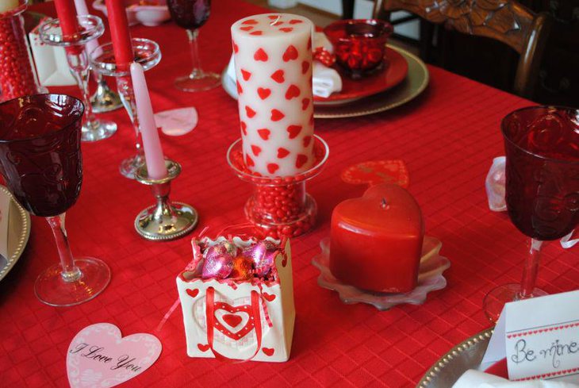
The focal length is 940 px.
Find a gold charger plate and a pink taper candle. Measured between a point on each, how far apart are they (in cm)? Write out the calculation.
Gold charger plate: pixel (369, 101), depth ≈ 134.4 cm
Pink taper candle: pixel (147, 124), depth ≈ 104.5 cm
Difference across the image ≈ 27.8 cm
Depth difference = 134.4 − 104.5 = 29.9 cm
Straight-line distance = √(difference across the image² + depth difference²) = √(27.8² + 29.9²) = 40.8 cm
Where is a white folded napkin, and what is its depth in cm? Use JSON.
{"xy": [320, 71], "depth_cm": 133.3}
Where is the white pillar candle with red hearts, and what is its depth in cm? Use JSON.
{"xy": [274, 93], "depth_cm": 102.2}
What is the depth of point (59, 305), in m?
1.012
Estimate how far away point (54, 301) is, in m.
1.017
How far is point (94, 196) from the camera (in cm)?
119.8
